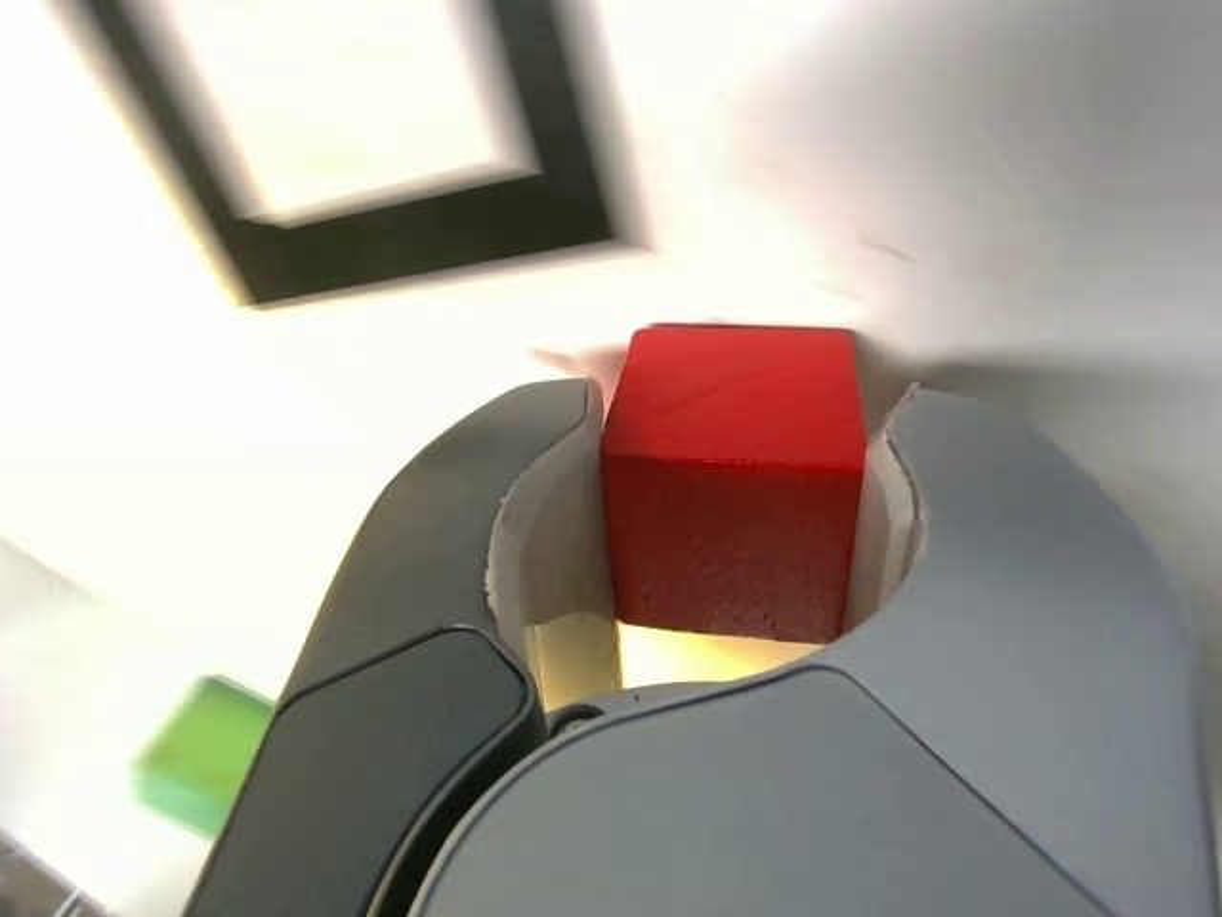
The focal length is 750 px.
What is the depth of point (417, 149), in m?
0.137
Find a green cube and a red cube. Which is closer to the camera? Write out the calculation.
Green cube: at (199, 755), depth ≈ 27.2 cm
Red cube: at (732, 497), depth ≈ 11.1 cm
Compare the depths: 11.1 < 27.2
Closer: red cube
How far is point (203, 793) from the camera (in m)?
0.266
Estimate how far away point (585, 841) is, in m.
0.053
